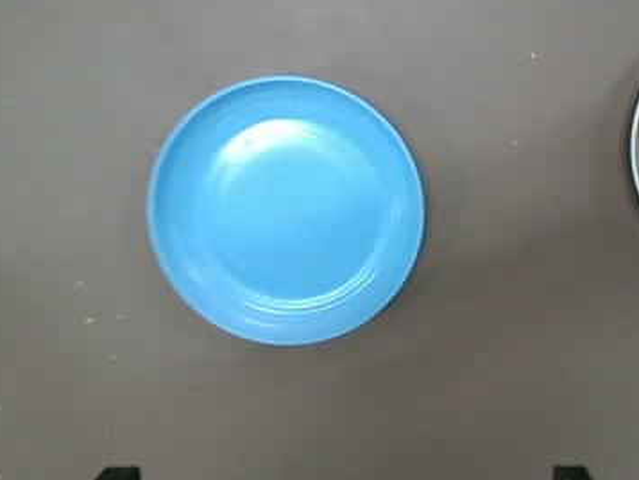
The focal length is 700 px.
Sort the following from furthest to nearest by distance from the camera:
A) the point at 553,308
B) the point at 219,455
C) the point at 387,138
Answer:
the point at 219,455 > the point at 553,308 > the point at 387,138

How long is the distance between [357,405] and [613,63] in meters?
0.33

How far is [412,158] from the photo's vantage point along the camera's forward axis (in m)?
0.52

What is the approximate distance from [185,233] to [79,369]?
144 millimetres

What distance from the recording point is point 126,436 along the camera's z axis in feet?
1.90

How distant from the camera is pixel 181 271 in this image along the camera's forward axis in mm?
529

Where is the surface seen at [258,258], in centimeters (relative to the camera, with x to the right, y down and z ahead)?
(-4.5, 1.4, 53.6)

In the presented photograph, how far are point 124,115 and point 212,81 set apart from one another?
0.229ft

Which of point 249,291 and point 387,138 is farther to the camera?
point 249,291

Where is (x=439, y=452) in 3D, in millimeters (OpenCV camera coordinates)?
(99, 174, 566)

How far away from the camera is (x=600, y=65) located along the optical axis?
1.624ft

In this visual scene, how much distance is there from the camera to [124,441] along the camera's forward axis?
22.80 inches

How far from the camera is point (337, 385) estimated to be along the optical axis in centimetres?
56.0

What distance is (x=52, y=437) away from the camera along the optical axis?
0.58m

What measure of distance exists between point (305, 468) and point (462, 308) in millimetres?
184

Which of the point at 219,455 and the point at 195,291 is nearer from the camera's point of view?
the point at 195,291

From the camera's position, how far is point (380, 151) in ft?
1.67

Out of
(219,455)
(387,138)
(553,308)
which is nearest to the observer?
(387,138)

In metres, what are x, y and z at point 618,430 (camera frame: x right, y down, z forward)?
(0.247, 0.158, 0.554)

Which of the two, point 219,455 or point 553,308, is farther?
point 219,455

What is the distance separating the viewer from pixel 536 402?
553 millimetres

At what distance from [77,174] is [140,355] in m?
0.15

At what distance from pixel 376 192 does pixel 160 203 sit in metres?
0.16
